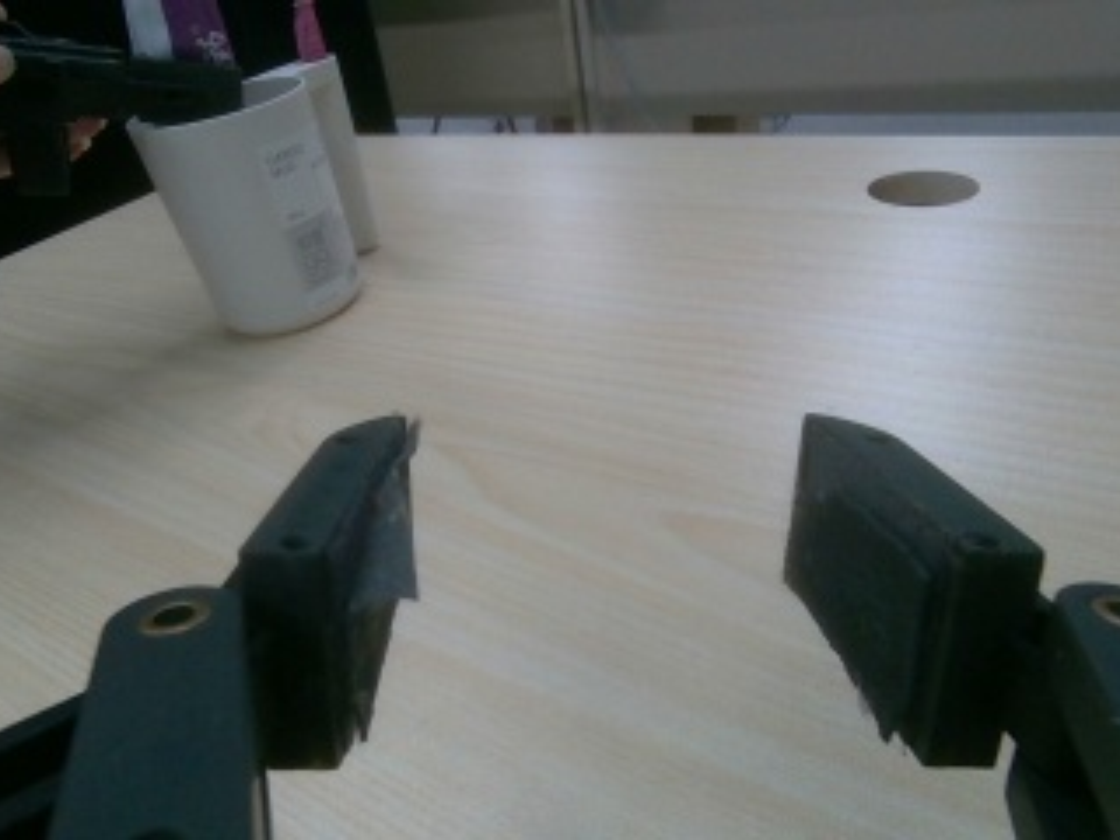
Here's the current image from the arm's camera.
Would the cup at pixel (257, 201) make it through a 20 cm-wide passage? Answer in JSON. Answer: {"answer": true}
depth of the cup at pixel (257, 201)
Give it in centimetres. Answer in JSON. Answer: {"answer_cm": 31.3}
